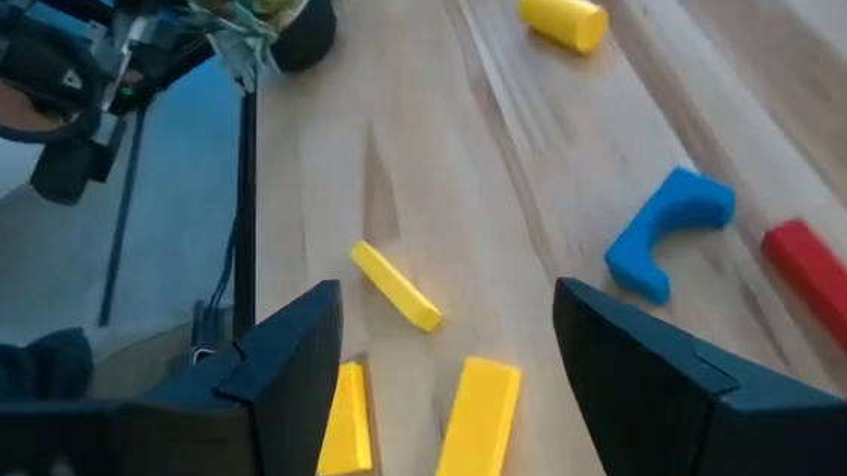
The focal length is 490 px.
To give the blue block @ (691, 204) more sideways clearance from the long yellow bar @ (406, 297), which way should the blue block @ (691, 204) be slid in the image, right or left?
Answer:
Right.
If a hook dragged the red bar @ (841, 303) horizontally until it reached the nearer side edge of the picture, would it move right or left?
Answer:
Right.
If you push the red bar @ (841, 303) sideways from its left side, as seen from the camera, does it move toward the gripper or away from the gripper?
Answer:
Away from the gripper.
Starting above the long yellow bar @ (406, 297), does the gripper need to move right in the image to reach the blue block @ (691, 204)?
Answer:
Yes.
